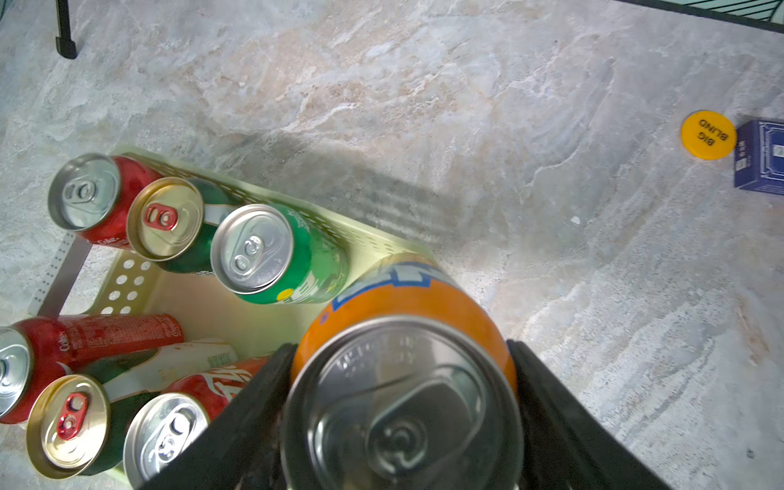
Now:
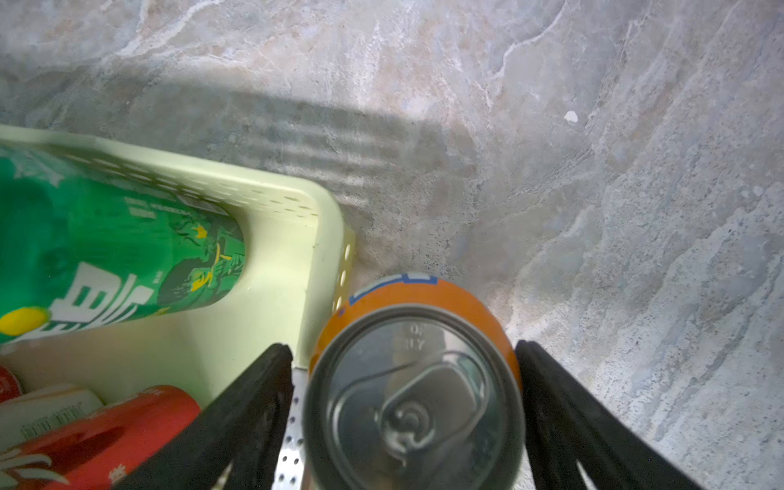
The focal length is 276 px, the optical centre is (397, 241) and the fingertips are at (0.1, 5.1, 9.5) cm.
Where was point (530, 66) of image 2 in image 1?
[551, 183]
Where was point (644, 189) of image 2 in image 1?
[621, 277]
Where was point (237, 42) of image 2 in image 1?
[360, 135]
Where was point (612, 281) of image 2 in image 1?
[593, 336]
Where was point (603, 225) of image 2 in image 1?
[590, 296]
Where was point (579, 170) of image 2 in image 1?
[577, 256]
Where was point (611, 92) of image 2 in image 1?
[604, 208]
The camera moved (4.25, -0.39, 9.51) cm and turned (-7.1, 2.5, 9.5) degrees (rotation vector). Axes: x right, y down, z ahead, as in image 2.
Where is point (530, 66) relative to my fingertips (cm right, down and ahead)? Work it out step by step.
Same point in image 1: (551, 183)
Lens distortion: small, but non-square pixels can throw off triangulation
Estimated depth ≈ 19.6 cm
Right of the camera ≈ 9.5 cm
Down from the camera ≈ -11.6 cm
Offset = (right, down, depth) − fingertips = (9.5, -11.6, 19.6) − (0.1, 5.1, 9.5) = (9.4, -16.7, 10.1) cm
Would the fingertips close on that exact spot? no
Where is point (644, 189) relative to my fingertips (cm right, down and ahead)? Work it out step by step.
Same point in image 1: (621, 277)
Lens distortion: small
Corrected for the turn = (621, 277) rotated by (7.1, -2.5, -9.5) degrees = (602, 207)
Shift in x = 602 − 644 = -42 px
Pixels from centre = 602 − 397 = 205 px
Depth = (focal length × move right − pixels from centre × move ahead) / shift = (276 × 4.25 − 205 × 9.51) / (-42) = (1173 − 1949.55) / (-42) = -776.55 / (-42) = 18.5 cm
Right of the camera ≈ 16.6 cm
Down from the camera ≈ -3.3 cm
Offset = (right, down, depth) − fingertips = (16.6, -3.3, 18.5) − (0.1, 5.1, 9.5) = (16.5, -8.4, 9.0) cm
Would the fingertips close on that exact spot? no
